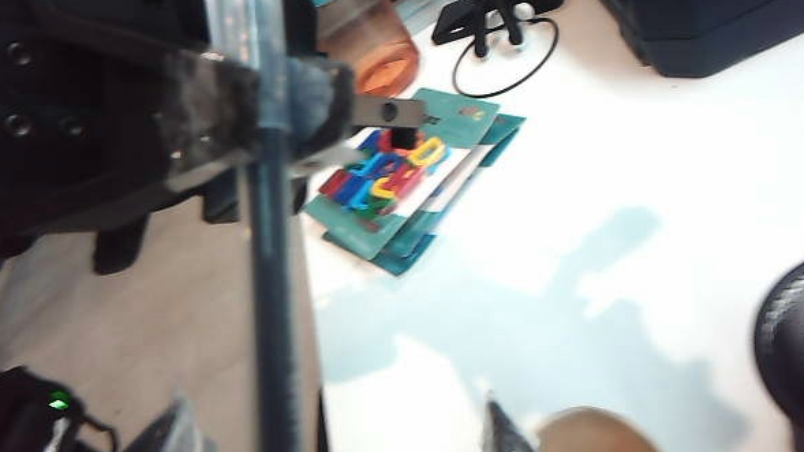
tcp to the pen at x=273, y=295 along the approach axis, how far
0.008 m

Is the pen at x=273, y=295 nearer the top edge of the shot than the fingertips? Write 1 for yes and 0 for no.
1

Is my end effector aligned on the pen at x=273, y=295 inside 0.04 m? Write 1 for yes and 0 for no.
1

